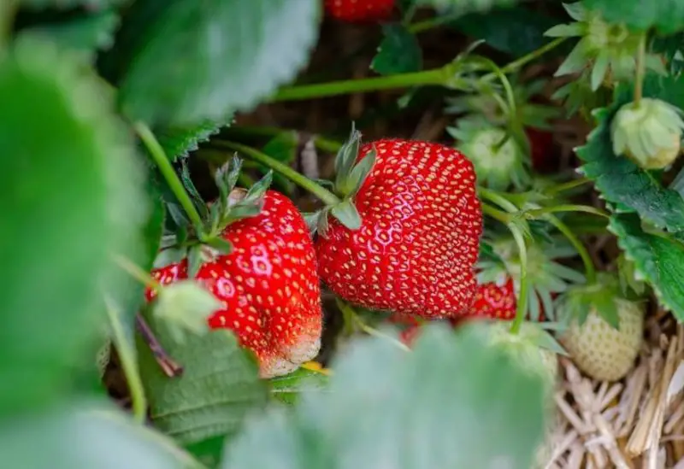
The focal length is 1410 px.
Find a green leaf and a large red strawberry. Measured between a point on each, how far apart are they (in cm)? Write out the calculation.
Green leaf: at (200, 384), depth ~ 29.0 cm
Large red strawberry: at (264, 286), depth ~ 31.7 cm
Difference across the image ~ 2.3 cm
Depth difference = 31.7 - 29.0 = 2.7 cm
Distance = sqrt(difference across the image**2 + depth difference**2) = sqrt(2.3**2 + 2.7**2) = 3.5 cm
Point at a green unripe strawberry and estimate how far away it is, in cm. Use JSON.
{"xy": [606, 341], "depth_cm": 38.0}
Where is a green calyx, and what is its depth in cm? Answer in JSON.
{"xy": [211, 218], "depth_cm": 31.8}
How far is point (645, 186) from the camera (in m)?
0.345
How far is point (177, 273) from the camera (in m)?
0.316
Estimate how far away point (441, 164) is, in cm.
35.3
